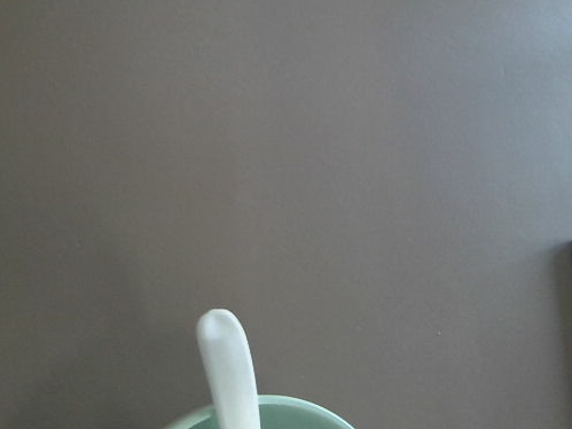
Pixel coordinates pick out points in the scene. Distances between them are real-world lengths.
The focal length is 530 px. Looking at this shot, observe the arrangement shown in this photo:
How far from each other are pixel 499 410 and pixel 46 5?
333 mm

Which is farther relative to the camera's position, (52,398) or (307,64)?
(307,64)

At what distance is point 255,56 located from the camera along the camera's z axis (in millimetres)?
293

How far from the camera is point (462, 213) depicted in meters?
0.340

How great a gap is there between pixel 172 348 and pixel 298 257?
81 mm

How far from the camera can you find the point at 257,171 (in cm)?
28.2

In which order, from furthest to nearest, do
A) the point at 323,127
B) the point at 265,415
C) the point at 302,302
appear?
1. the point at 323,127
2. the point at 302,302
3. the point at 265,415

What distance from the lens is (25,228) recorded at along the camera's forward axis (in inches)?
8.94

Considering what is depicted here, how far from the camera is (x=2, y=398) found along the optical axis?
0.213 m

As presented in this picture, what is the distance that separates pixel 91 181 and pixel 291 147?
0.108 m

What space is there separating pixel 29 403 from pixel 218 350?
0.281 ft

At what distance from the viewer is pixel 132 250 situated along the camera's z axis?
246 mm

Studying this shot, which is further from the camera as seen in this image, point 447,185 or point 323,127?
point 447,185

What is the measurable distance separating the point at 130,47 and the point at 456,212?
21.5cm

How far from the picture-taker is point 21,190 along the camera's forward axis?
22.9cm

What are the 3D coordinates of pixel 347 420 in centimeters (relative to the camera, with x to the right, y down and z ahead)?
(3.2, 10.7, 28.1)

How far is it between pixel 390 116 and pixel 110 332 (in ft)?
0.667

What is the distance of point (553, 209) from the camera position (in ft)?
1.238

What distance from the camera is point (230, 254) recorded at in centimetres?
26.7

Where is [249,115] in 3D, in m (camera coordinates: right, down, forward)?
(-0.020, -0.053, 0.285)

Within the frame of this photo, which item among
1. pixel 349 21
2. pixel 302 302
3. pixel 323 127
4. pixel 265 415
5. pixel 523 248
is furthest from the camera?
pixel 523 248

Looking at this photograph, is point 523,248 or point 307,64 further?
point 523,248

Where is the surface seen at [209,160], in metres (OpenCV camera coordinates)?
(-0.039, -0.028, 0.271)
